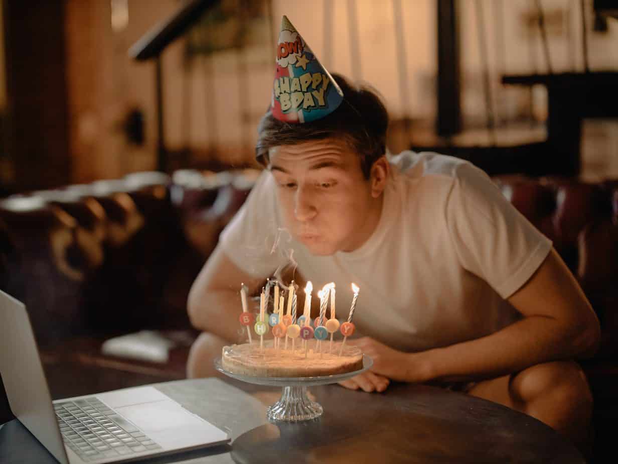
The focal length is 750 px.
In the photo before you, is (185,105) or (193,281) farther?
(185,105)

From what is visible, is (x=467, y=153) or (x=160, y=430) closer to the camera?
(x=160, y=430)

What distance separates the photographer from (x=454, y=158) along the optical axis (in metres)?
1.72

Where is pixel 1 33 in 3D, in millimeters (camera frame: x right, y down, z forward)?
(-2120, -1363, 5195)

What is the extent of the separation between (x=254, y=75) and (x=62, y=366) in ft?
12.0

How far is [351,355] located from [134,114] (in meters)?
4.81

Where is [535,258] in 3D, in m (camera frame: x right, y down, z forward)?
(0.45, 0.05, 1.50)

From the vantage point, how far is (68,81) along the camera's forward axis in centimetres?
552

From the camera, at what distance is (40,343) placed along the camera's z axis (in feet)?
8.05

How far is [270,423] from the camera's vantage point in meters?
1.22

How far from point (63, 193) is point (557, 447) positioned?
2.20 meters

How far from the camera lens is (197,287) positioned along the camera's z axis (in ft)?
6.12

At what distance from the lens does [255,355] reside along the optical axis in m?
1.26

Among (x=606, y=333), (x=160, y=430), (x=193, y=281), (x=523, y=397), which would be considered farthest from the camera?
(x=193, y=281)

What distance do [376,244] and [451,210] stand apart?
20 cm

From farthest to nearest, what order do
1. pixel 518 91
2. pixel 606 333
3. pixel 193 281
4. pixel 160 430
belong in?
pixel 518 91
pixel 193 281
pixel 606 333
pixel 160 430

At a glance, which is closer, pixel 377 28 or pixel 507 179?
pixel 507 179

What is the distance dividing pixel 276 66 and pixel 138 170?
15.0ft

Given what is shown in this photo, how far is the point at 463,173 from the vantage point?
1626mm

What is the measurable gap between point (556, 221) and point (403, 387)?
103 centimetres

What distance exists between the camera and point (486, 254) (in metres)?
1.55

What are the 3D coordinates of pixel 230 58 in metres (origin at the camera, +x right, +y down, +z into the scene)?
(-0.59, -1.33, 5.75)

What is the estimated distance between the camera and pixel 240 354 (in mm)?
1279
